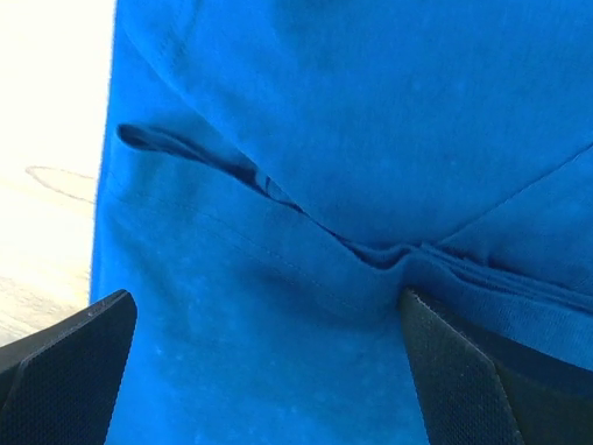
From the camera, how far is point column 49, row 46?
19.9cm

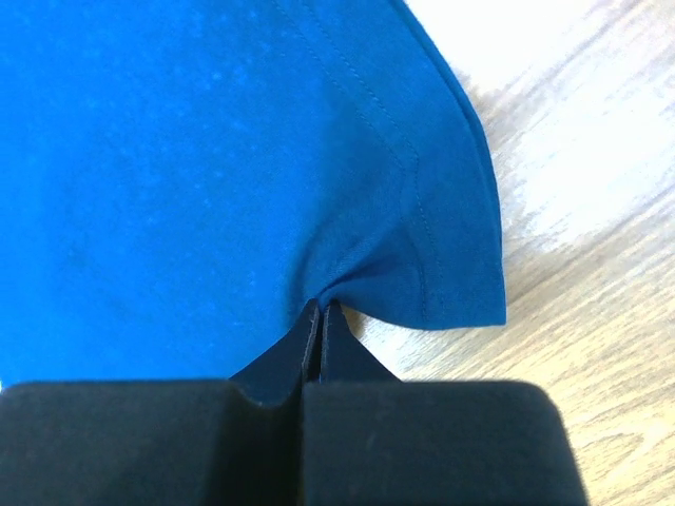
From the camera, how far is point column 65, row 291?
18.8cm

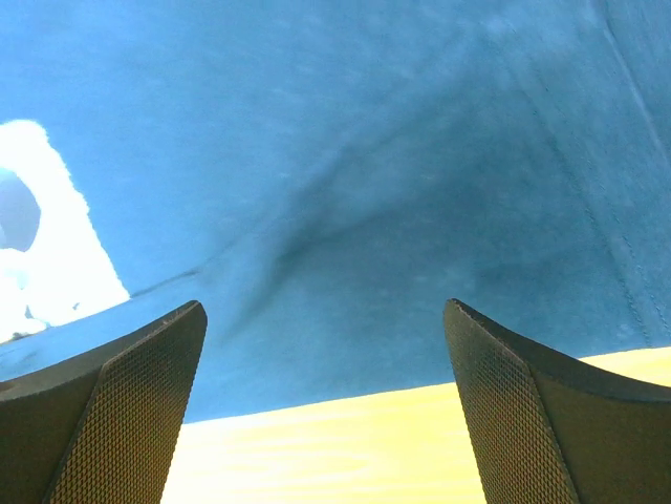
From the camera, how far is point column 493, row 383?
10.1cm

